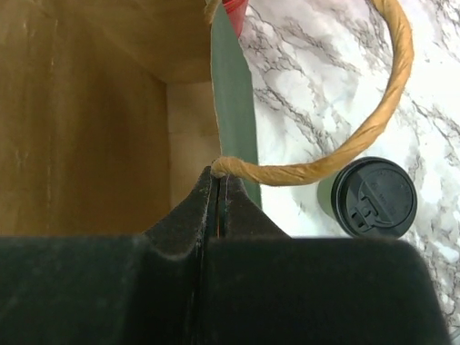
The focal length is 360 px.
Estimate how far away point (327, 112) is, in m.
0.484
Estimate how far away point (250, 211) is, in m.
0.097
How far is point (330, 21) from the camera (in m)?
0.498
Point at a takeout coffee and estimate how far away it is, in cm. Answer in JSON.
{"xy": [373, 198], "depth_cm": 35.9}
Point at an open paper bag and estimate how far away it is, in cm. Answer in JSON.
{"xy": [79, 91], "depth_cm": 23.5}
